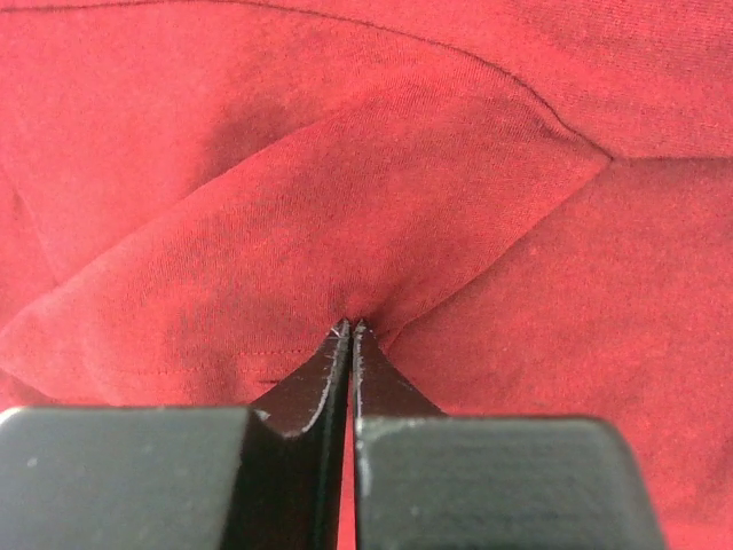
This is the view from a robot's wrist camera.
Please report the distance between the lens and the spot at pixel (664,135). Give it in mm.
116
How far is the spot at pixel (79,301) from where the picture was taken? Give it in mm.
140
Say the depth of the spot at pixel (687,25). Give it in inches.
4.3
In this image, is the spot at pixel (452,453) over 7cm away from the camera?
no
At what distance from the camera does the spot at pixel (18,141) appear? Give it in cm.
14.8
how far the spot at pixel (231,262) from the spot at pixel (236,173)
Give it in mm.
26
